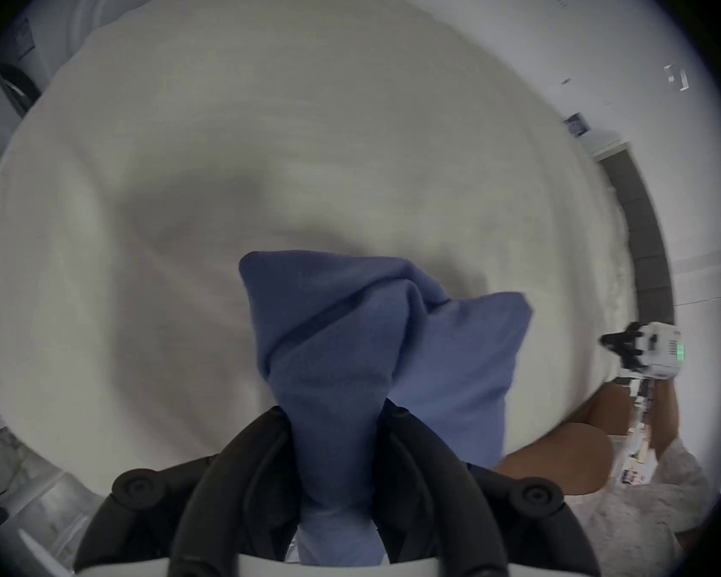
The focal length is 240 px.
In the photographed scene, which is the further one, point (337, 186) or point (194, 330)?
point (337, 186)

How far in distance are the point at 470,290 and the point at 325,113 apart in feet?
0.69

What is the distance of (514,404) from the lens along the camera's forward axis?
230mm

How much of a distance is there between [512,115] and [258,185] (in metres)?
0.54

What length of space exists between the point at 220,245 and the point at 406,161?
0.18 m

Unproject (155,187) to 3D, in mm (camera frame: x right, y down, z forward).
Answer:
(-153, -80, 127)

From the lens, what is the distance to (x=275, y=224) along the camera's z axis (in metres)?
0.16

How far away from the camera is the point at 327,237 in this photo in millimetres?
168

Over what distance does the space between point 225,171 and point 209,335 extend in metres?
0.12

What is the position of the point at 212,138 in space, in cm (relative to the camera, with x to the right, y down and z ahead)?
(-11.6, -12.3, 14.5)

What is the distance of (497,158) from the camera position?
11.02 inches

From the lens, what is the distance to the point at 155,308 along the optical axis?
12.5 cm

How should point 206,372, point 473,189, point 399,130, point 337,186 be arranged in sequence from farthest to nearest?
point 473,189
point 399,130
point 337,186
point 206,372

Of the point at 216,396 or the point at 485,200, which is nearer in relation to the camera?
the point at 216,396

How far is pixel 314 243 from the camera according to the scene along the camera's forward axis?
16.4 cm

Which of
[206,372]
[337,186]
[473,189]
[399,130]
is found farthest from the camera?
[473,189]

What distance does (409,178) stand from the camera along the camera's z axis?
205 mm

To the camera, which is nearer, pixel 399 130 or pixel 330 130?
pixel 330 130

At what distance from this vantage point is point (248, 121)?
15.4cm

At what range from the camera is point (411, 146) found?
214 mm

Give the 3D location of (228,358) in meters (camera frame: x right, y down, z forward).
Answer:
(-0.088, 0.047, 0.140)

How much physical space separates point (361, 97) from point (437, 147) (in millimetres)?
97

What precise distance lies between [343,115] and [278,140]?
0.07 metres
